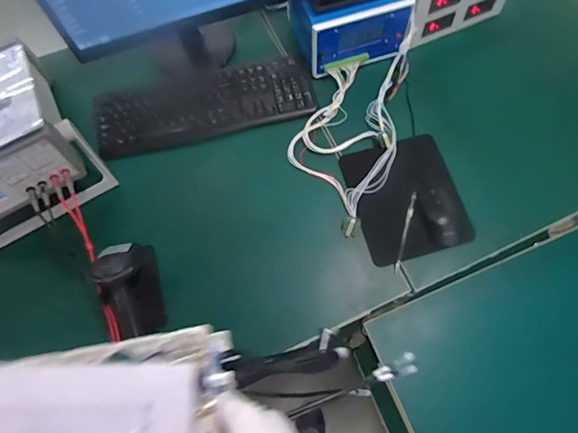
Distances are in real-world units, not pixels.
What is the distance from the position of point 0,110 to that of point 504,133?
1.04m

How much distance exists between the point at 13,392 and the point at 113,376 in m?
0.07

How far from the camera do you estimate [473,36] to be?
35.89 inches

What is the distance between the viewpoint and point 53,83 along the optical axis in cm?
89.3

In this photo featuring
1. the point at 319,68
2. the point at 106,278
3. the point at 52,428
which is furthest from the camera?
the point at 319,68

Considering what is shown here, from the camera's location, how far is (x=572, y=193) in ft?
2.79

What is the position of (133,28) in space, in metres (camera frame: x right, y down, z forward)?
(-0.300, -0.365, 0.829)

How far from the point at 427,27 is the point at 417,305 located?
0.57 metres

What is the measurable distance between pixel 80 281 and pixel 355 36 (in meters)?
0.67

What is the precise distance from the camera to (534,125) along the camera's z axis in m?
0.96

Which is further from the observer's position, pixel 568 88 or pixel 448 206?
pixel 568 88

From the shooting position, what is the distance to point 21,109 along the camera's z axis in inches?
27.18

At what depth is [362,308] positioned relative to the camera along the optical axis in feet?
2.34

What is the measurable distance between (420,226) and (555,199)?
313 mm

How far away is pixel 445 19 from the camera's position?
846 mm

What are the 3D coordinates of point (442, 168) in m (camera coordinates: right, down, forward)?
(0.298, -0.092, 0.783)

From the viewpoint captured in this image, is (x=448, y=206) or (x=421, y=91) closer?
(x=448, y=206)

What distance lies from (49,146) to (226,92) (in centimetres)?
33.9

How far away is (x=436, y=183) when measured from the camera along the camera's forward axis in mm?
774

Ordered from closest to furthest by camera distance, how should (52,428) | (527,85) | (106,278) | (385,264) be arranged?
(52,428), (106,278), (385,264), (527,85)

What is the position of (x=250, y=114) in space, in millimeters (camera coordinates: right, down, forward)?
(-75, -204, 835)

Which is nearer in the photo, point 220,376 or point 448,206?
point 220,376

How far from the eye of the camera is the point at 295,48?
93.3cm
